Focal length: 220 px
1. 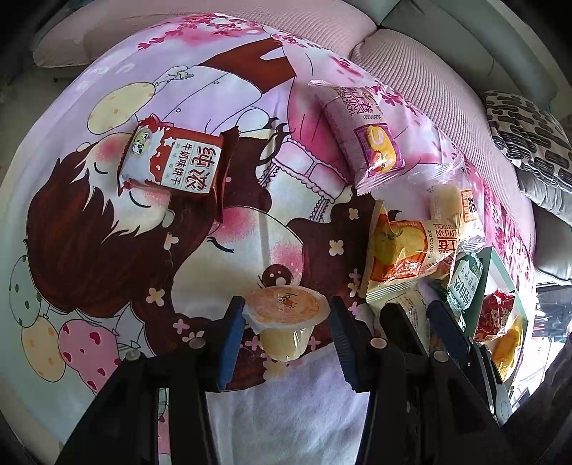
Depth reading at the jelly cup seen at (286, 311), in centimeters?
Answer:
10.8
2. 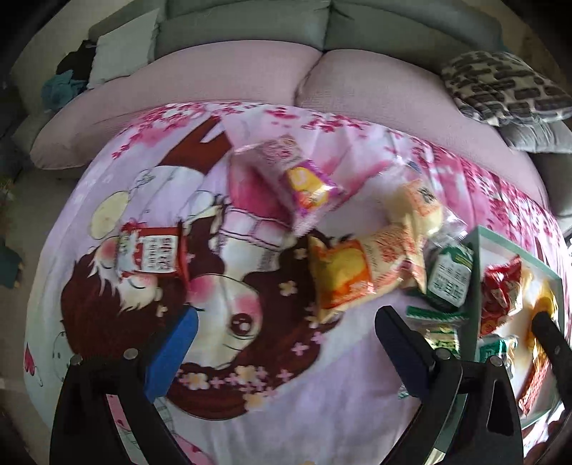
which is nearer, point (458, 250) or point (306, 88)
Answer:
point (458, 250)
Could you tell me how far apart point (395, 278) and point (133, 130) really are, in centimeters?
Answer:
40.5
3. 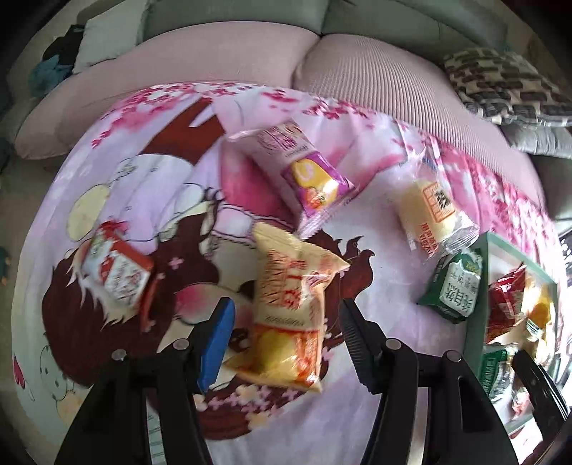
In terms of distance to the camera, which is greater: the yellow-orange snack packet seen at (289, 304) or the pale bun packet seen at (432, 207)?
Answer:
pale bun packet
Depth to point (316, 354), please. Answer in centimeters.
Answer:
11.1
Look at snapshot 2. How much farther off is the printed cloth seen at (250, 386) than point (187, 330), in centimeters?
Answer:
4.6
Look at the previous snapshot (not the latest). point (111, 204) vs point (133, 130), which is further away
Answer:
point (133, 130)
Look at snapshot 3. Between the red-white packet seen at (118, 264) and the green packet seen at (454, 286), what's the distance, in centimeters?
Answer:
25.3
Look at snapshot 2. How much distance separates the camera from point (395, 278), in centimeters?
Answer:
14.4
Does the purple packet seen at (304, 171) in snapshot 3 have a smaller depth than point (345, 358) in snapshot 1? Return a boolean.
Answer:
false
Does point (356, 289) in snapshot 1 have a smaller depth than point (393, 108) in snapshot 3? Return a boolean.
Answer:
true
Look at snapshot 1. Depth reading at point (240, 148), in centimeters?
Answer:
14.0
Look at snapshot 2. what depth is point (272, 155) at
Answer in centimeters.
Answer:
18.1
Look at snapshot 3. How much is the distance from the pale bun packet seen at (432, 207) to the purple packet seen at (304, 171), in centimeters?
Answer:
10.0
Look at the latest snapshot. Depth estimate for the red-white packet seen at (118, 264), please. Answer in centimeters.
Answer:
12.2
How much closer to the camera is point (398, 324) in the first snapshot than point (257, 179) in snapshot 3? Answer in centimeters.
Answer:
6.5
